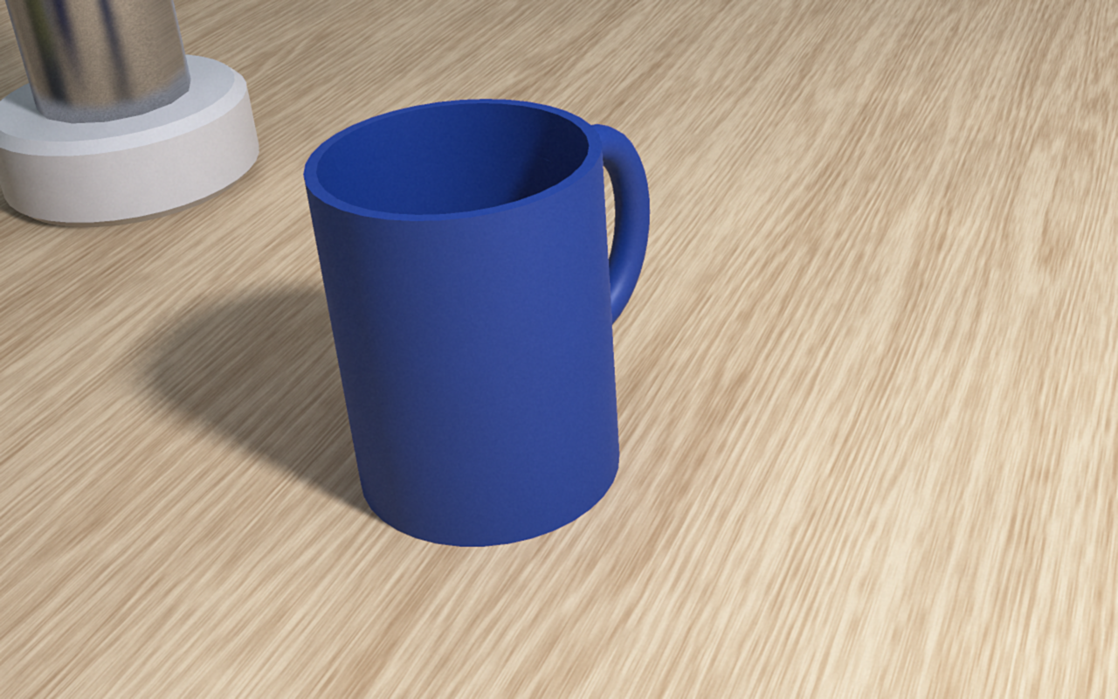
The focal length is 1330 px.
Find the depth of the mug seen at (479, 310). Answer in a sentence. By my estimate, the mug seen at (479, 310) is 29.6 cm from the camera.
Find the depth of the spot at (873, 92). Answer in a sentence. By my estimate, the spot at (873, 92) is 56.7 cm from the camera.
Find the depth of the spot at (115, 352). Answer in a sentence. By my estimate, the spot at (115, 352) is 42.5 cm from the camera.
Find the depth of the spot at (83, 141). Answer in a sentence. By my estimate, the spot at (83, 141) is 48.8 cm from the camera.
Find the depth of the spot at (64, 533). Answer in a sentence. By my estimate, the spot at (64, 533) is 34.7 cm from the camera.
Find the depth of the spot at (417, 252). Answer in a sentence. By my estimate, the spot at (417, 252) is 28.8 cm from the camera.
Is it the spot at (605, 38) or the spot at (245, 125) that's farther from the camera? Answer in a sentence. Measured from the camera, the farther of the spot at (605, 38) and the spot at (245, 125) is the spot at (605, 38).
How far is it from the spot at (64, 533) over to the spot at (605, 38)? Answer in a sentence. The 3D distance between the spot at (64, 533) and the spot at (605, 38) comes to 39.2 cm.
